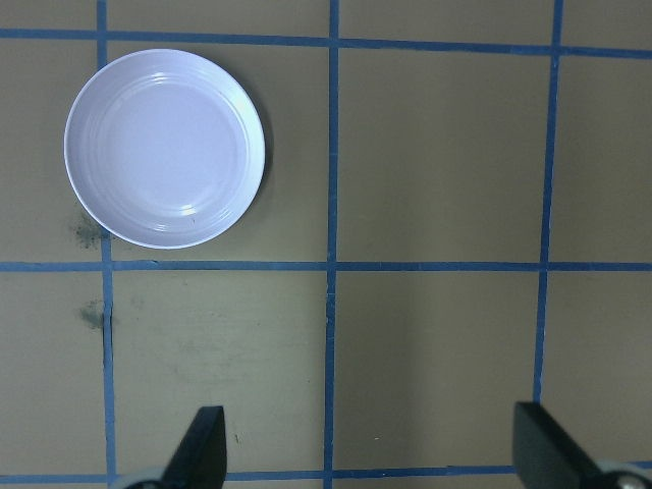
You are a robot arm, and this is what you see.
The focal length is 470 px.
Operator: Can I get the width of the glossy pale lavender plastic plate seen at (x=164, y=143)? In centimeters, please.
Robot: 19.7
